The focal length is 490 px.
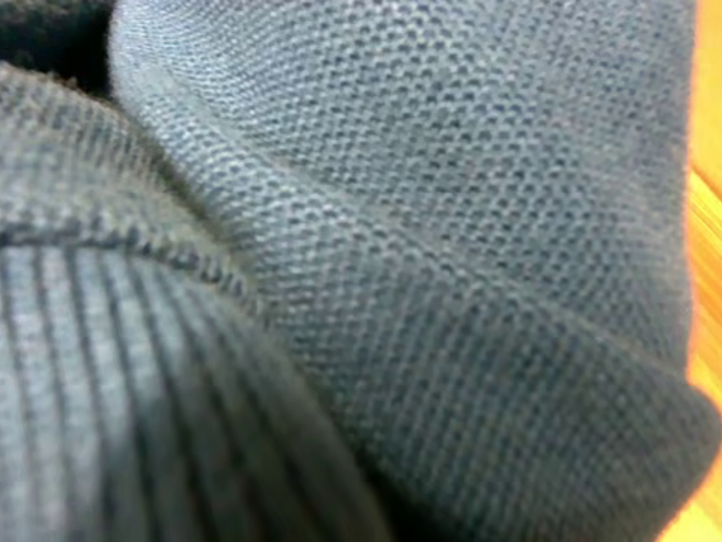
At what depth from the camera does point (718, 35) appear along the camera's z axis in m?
0.401

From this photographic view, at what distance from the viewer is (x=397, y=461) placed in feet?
0.241

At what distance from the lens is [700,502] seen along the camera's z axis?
16.85 inches

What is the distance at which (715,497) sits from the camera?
16.92 inches
